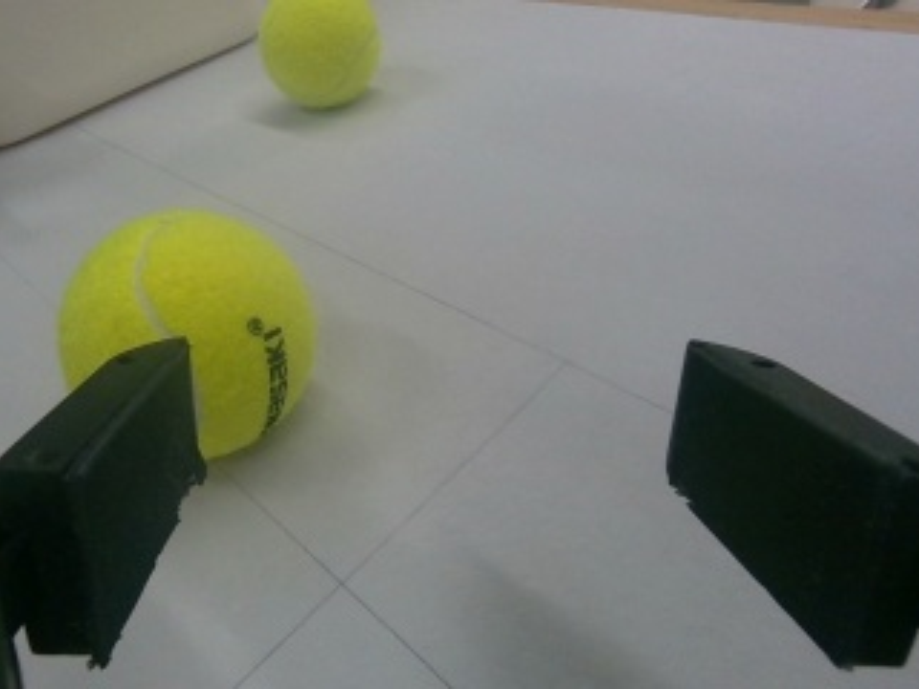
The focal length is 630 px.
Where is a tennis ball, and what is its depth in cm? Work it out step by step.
Position in the image: (188, 277)
Edge pixels: (82, 264), (306, 383)
Size in pixels = sqrt((306 - 82)^2 + (383 - 264)^2) = 254 px
Actual size: about 6.2 cm
Depth = focal length * actual size / size in pixels = 630 * 6.2 / 254 = 15.4 cm
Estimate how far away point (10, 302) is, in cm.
25.8
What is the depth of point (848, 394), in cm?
16.5
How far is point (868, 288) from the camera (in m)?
0.192
